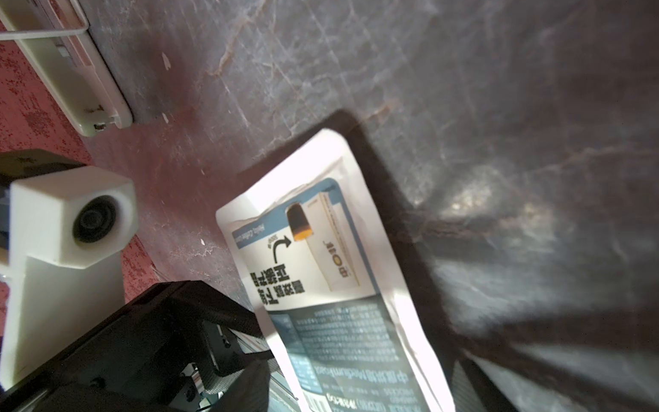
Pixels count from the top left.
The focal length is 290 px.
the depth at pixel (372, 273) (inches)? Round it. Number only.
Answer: 4
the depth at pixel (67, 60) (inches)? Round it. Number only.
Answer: 9
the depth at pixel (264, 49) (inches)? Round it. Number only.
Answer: 4
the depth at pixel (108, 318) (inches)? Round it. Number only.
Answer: 6
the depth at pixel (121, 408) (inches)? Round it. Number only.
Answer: 4
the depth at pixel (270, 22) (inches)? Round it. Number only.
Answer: 4
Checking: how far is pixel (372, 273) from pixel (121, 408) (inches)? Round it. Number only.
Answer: 4
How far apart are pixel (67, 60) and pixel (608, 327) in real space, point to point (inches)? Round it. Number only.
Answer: 13
